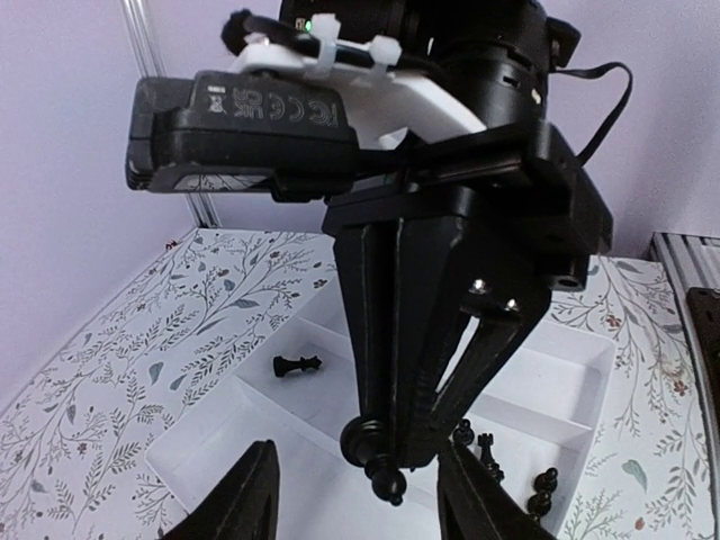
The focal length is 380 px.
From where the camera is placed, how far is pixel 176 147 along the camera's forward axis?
63mm

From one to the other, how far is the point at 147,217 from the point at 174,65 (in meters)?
0.259

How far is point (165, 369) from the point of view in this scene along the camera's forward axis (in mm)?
360

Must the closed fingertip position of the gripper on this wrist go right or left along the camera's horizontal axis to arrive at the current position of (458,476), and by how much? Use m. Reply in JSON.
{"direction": "right", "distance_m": 0.022}

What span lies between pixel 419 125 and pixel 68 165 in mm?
556

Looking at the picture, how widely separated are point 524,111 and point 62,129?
1.910ft

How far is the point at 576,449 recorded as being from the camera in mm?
210

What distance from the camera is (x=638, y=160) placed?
352mm

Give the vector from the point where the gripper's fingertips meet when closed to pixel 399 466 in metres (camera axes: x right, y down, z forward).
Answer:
(0.013, 0.012, 0.016)

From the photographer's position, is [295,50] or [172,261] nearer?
[295,50]

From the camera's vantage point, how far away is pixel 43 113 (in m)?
0.382

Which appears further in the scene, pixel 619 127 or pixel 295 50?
pixel 619 127

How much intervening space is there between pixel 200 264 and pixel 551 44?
50.3cm

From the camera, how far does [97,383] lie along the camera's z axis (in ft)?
1.161

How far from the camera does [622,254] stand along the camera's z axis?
423 millimetres

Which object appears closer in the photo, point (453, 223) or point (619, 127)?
point (453, 223)

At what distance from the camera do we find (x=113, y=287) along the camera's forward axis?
526 mm

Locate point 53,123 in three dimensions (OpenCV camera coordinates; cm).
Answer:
(-42.9, -20.1, 40.1)

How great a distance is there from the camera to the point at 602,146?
0.361 m

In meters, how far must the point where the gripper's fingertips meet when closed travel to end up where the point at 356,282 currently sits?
0.057

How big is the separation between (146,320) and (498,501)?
479mm

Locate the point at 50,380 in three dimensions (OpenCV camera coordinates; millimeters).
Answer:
(-392, 148, 367)

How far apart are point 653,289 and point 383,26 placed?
14.40 inches

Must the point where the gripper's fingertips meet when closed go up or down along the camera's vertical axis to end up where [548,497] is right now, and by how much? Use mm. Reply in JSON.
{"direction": "down", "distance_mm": 92}

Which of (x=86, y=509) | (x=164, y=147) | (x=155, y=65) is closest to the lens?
(x=164, y=147)

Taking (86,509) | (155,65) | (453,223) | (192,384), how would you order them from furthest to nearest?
(155,65) → (192,384) → (86,509) → (453,223)

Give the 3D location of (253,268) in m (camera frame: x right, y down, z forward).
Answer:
(-0.134, 0.004, 0.487)
